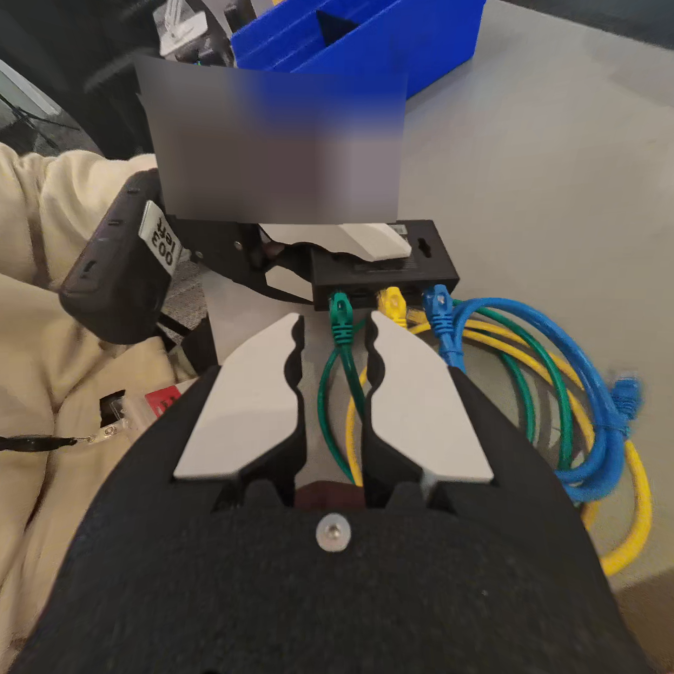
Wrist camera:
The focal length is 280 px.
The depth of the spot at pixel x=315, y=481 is 0.219 meters.
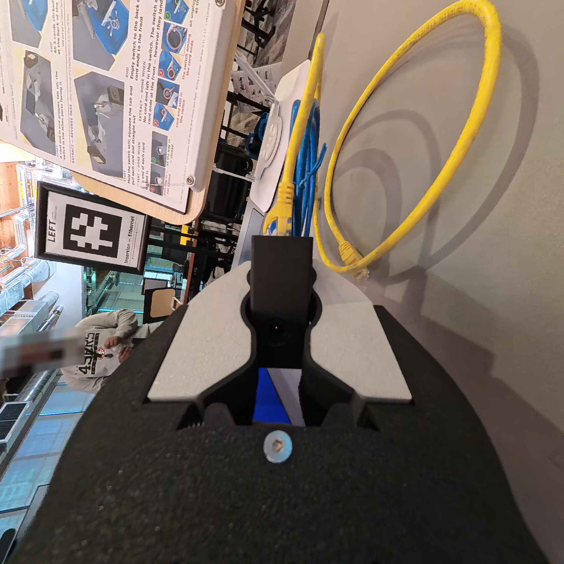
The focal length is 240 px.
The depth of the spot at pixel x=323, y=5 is 0.327 meters.
